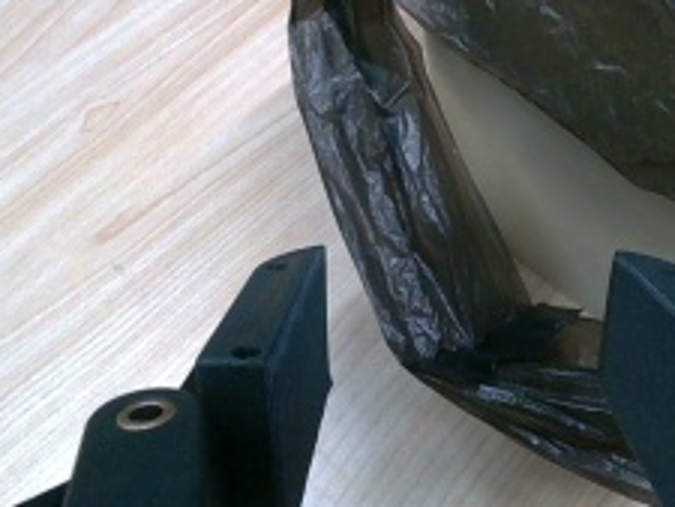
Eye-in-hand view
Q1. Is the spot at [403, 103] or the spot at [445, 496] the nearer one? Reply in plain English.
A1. When the spot at [403, 103] and the spot at [445, 496] are compared by distance to the camera, the closer is the spot at [403, 103].

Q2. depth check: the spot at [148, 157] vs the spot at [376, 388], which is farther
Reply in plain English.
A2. Seen from the camera, of the spot at [148, 157] and the spot at [376, 388] the further one is the spot at [148, 157].

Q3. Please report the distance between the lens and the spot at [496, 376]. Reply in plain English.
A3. The spot at [496, 376] lies at roughly 6 inches from the camera.

